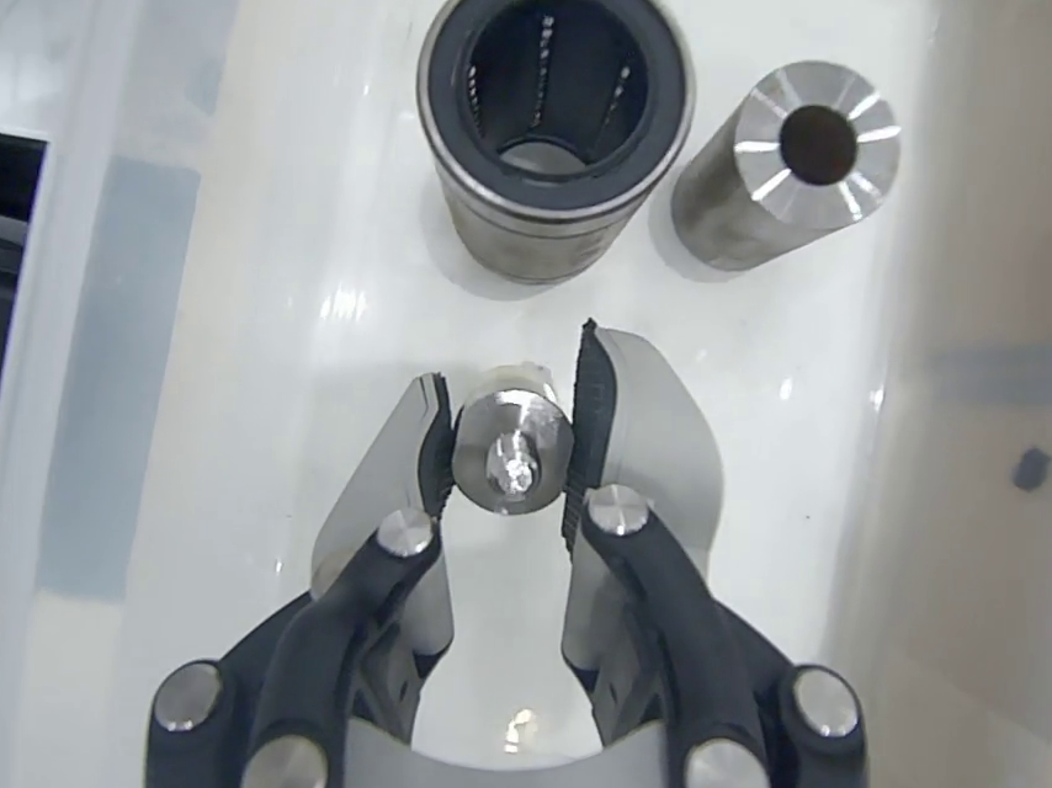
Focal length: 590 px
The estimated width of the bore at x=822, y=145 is 0.017 metres.
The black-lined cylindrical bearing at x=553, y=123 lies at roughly 0.155 metres from the camera.
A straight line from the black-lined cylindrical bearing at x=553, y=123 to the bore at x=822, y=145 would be 0.066 metres long.
